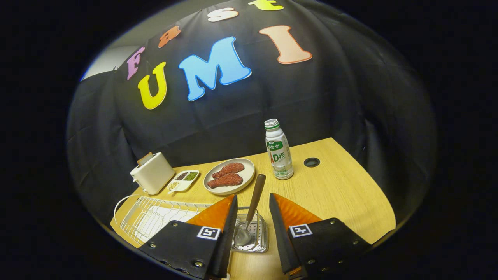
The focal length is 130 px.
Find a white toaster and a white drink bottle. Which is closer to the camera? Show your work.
White toaster: at (152, 173), depth ≈ 47.2 cm
White drink bottle: at (278, 149), depth ≈ 30.8 cm
Depths: 30.8 < 47.2
Answer: white drink bottle
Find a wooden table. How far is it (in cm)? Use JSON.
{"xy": [342, 194], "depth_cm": 22.4}
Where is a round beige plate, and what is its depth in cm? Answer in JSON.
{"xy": [247, 172], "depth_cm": 44.5}
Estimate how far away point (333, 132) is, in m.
0.520
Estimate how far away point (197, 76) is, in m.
0.499
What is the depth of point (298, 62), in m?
0.404
